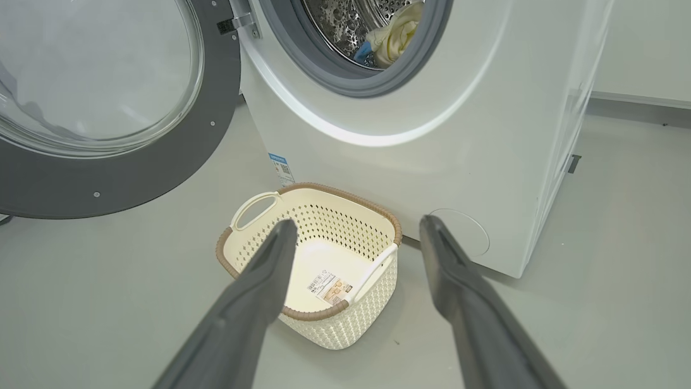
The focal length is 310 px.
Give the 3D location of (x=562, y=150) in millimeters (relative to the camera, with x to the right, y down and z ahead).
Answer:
(300, -60, 414)

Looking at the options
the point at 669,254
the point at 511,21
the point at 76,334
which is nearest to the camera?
the point at 511,21

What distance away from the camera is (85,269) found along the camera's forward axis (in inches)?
30.87

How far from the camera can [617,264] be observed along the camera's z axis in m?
0.51

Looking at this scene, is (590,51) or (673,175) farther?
(673,175)

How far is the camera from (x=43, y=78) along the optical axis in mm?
391

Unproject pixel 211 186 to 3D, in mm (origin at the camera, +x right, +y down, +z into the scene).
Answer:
(-407, -25, 972)

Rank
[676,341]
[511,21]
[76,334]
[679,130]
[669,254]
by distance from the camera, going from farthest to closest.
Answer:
[679,130]
[76,334]
[669,254]
[676,341]
[511,21]

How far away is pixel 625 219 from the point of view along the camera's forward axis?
0.58 meters

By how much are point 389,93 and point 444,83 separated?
9.4 centimetres

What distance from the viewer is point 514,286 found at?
52.4cm

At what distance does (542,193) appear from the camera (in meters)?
0.38

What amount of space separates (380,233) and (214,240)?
1.436 feet

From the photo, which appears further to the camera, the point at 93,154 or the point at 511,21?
the point at 93,154

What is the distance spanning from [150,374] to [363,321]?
37.2cm

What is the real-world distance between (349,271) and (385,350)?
16.5 cm

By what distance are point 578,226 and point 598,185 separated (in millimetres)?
152

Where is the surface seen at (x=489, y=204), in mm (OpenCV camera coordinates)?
(205, 14, 438)

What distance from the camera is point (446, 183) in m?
0.47

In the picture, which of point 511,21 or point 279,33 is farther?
point 279,33

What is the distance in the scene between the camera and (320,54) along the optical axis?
53.4 cm

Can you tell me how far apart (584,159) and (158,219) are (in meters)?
1.13

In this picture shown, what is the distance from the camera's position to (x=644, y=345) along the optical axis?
414 millimetres
